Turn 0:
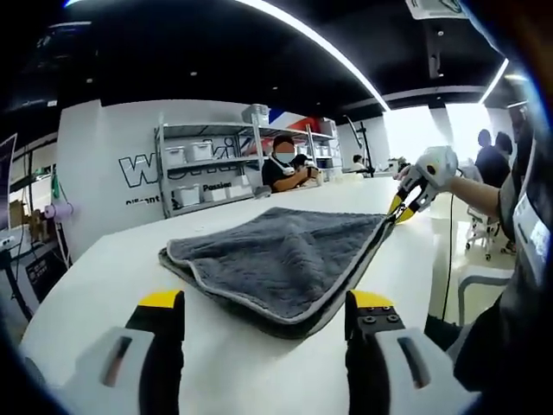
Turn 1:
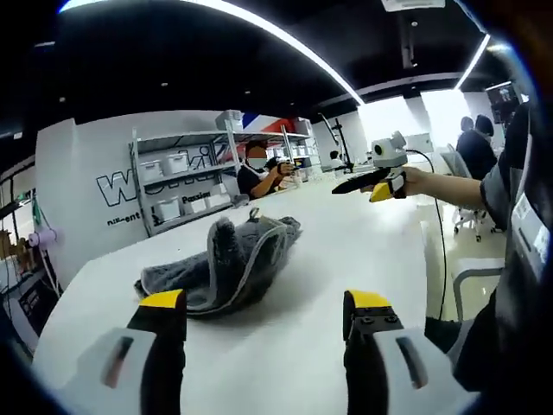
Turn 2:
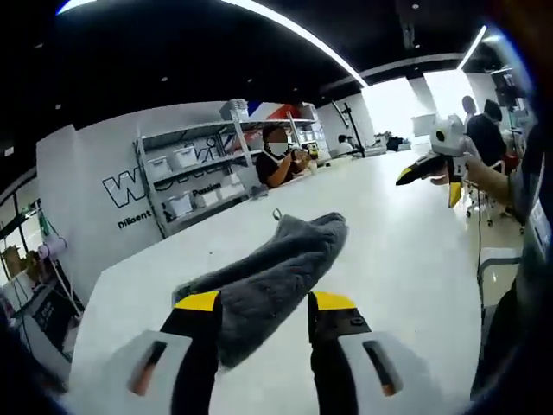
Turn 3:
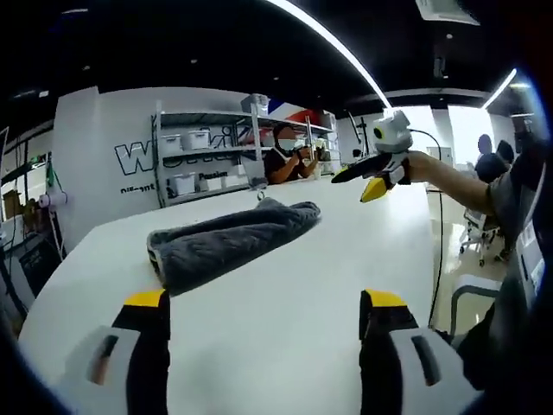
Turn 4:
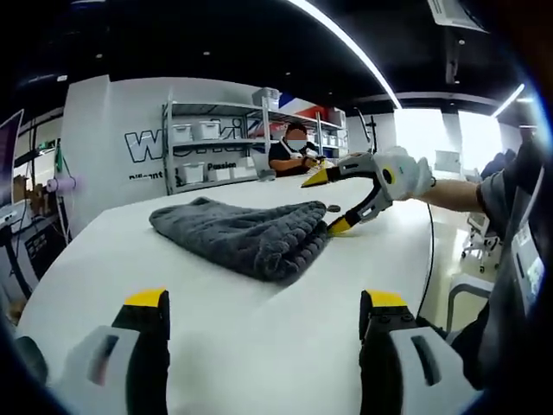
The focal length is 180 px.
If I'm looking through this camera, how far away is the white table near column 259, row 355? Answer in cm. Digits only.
9.9
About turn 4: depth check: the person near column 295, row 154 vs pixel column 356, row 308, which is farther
person near column 295, row 154
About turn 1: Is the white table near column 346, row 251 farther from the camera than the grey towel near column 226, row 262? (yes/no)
Yes
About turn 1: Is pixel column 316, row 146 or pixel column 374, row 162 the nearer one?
pixel column 374, row 162
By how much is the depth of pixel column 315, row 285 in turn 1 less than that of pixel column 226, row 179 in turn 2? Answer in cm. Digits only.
278.9
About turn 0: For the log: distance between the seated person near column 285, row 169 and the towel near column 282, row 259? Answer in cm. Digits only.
163.8
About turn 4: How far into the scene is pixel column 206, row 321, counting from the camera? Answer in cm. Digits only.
13.1
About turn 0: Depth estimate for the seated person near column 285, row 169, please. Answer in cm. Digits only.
178.4
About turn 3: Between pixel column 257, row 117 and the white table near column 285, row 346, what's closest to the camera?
white table near column 285, row 346
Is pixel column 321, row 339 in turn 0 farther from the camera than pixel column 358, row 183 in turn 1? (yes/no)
No
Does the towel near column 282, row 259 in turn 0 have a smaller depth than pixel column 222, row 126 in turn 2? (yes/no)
Yes
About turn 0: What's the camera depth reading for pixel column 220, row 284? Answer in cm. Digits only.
18.0
